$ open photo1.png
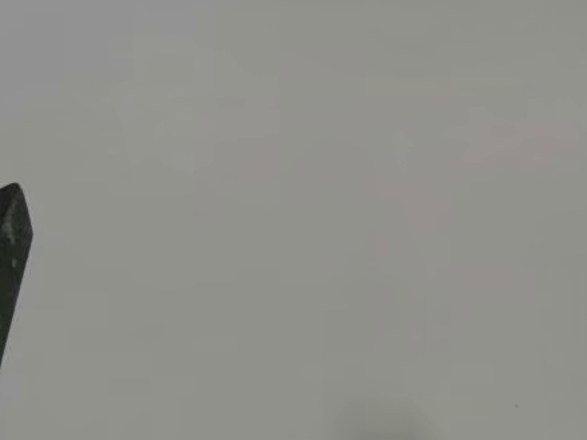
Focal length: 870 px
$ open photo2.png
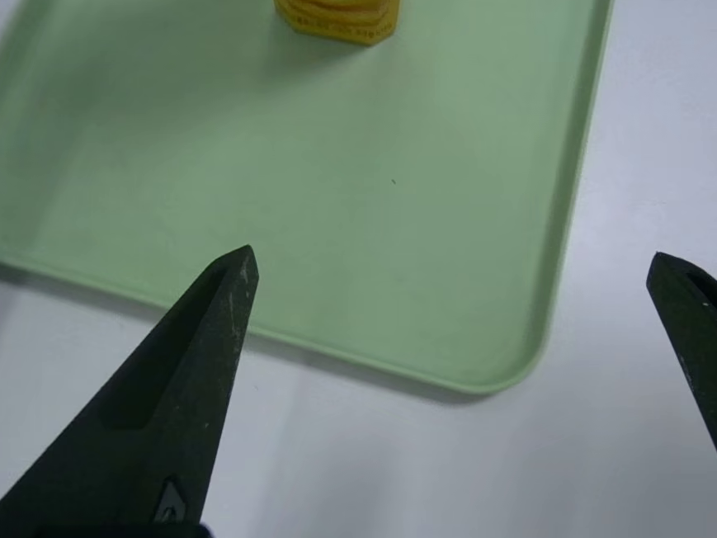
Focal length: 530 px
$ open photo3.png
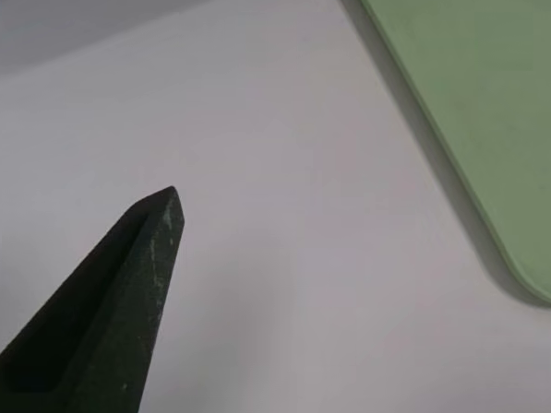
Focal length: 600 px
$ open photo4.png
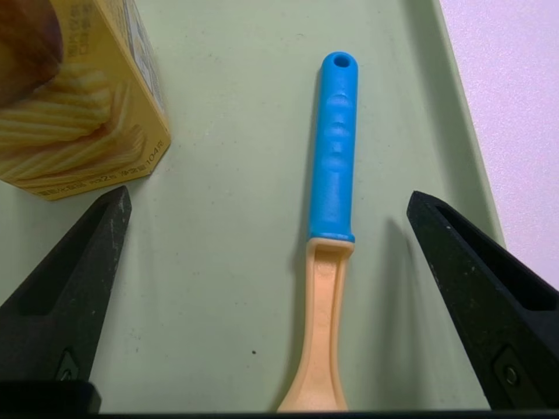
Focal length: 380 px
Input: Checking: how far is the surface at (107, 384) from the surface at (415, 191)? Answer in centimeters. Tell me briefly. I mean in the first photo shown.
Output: 10.5cm
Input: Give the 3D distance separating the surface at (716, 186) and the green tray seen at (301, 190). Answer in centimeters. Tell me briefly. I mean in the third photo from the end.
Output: About 22.1cm apart.
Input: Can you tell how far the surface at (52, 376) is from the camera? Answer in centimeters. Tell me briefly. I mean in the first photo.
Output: It's roughly 22.4cm from the lens.
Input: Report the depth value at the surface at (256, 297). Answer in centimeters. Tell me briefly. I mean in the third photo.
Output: It's about 27.1cm away.
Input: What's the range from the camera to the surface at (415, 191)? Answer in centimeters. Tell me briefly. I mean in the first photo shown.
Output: I'd estimate 25.8cm.
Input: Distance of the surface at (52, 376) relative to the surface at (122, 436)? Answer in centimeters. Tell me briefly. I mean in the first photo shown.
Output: I'd say 2.9cm.
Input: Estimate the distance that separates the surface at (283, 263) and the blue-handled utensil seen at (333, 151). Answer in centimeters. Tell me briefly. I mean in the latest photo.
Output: It comes to 4.3cm.
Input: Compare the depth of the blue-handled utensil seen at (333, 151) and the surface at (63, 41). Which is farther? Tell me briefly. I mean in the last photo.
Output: That would be the blue-handled utensil seen at (333, 151).
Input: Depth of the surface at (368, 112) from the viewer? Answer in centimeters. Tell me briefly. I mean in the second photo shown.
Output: 26.6cm from the camera.
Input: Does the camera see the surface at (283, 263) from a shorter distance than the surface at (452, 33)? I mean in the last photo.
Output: yep
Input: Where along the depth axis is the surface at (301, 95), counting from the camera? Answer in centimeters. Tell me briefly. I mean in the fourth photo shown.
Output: It's roughly 14.9cm from the lens.
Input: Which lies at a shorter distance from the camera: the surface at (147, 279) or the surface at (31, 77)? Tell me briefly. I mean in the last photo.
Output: Closer: the surface at (31, 77)
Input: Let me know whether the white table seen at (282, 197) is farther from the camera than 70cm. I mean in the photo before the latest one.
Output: nope
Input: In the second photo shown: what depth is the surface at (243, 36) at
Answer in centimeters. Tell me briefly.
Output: Close to 27.2cm.
